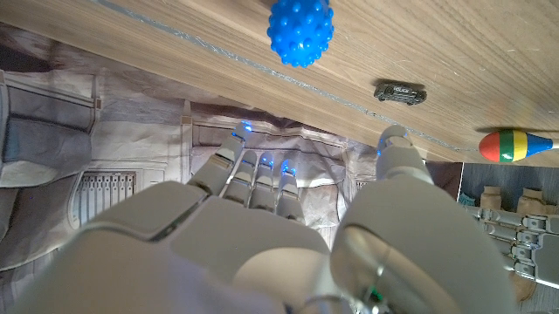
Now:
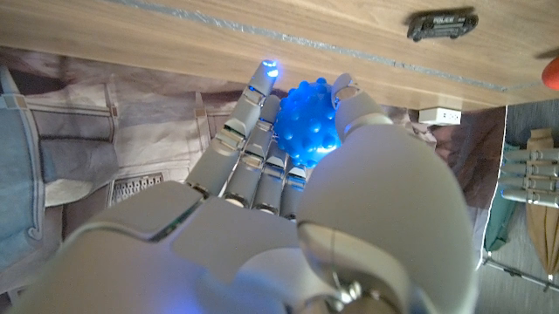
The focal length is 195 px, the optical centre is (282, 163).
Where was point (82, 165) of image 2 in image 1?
[51, 150]
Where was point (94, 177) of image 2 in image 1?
[62, 165]
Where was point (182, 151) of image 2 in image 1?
[161, 154]
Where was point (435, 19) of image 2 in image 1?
[395, 88]
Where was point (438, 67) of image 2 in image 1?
[403, 122]
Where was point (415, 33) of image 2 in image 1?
[379, 95]
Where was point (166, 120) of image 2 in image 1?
[150, 122]
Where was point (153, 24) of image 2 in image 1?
[154, 37]
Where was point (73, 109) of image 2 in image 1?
[55, 93]
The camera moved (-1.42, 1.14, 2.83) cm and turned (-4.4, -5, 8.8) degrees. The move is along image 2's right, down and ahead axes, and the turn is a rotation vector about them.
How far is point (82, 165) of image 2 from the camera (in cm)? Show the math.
Same point in image 1: (51, 150)
Lens distortion: small
With the camera's turn undone = (51, 150) rotated by (4.4, 5, -8.8) degrees = (87, 168)
Disparity in x = 87 - 82 = 5 px, too small to triangulate
Depth ≈ 44.9 cm
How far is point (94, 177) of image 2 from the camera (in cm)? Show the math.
Same point in image 1: (62, 165)
Lens distortion: small
With the camera's turn undone = (62, 165) rotated by (4.4, 5, -8.8) degrees = (99, 180)
Disparity in x = 99 - 94 = 5 px, too small to triangulate
Depth ≈ 44.7 cm
